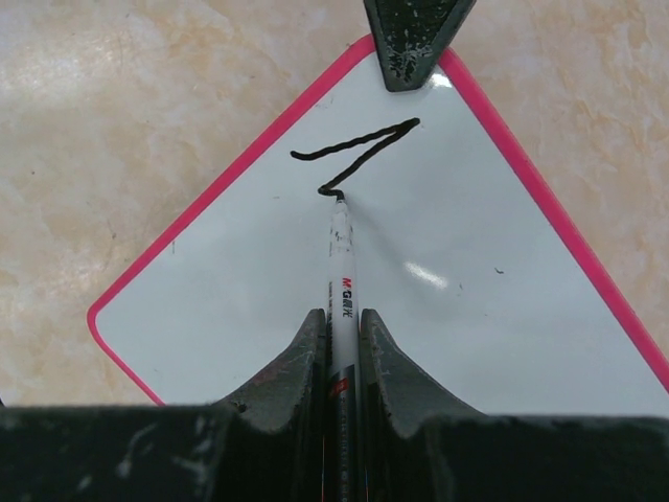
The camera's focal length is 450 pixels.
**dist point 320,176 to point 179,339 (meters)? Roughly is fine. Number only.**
0.14

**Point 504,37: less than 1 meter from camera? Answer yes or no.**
Yes.

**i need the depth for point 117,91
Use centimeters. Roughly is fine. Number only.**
33

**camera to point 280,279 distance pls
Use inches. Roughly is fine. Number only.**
8

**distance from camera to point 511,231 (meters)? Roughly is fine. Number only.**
0.16

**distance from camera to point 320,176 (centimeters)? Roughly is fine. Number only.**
18

